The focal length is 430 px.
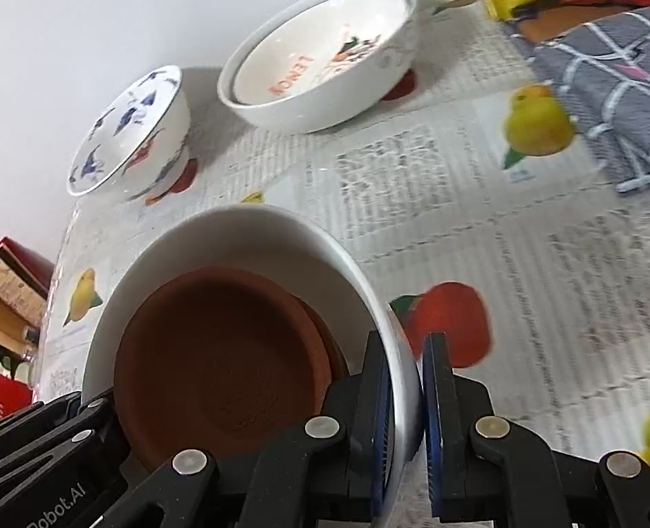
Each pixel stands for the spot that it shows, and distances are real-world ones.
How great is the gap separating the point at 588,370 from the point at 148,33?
0.539m

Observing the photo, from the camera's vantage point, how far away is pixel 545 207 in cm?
23.6

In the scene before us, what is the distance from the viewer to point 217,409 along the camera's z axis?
13.1 cm

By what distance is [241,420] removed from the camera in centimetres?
12.9

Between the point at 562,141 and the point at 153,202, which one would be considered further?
the point at 153,202

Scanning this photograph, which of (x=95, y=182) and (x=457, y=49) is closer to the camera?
(x=457, y=49)

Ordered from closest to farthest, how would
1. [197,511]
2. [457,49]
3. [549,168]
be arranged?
[197,511], [549,168], [457,49]

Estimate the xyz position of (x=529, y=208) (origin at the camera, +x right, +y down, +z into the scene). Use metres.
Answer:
(0.126, -0.034, 0.241)

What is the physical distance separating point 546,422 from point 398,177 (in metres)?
0.196

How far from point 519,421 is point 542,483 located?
0.152m

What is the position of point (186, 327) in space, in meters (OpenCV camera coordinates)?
(-0.046, 0.021, 0.133)

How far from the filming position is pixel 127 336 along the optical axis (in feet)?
0.422

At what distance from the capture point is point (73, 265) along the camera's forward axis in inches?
19.34

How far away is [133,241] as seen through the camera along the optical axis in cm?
43.7

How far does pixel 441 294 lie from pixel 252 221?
5.80 inches

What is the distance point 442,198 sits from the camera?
27.6 cm

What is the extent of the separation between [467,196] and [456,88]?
0.117 m

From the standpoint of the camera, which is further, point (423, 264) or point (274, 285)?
point (423, 264)

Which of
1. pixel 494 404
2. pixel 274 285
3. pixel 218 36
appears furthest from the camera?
pixel 218 36

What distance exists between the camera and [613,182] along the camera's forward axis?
21.7 cm

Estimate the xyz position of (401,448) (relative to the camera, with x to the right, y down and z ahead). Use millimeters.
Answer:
(15, 40, 85)

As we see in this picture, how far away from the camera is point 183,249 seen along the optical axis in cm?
14.5

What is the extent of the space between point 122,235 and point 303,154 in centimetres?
24.3
